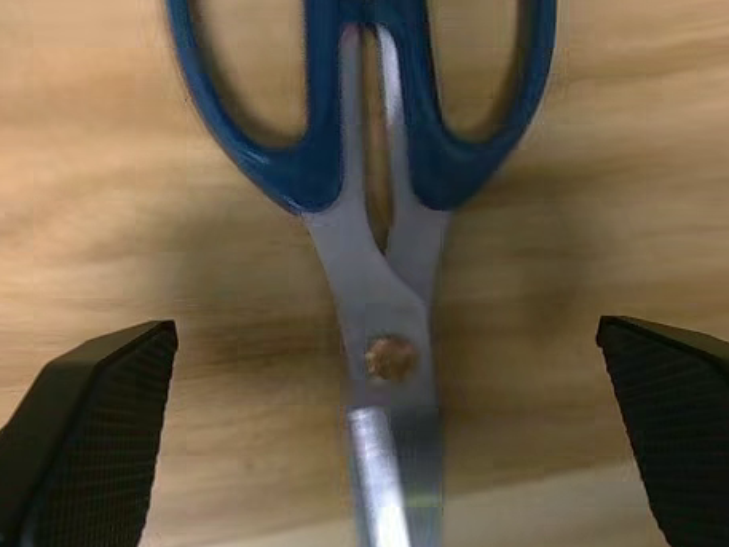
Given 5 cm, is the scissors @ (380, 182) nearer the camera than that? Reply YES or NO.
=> NO
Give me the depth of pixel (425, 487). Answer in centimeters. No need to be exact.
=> 12 cm
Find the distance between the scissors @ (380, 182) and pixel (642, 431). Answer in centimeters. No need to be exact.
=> 6 cm
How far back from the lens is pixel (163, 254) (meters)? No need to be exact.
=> 0.12 m
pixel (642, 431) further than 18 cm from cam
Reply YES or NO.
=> NO
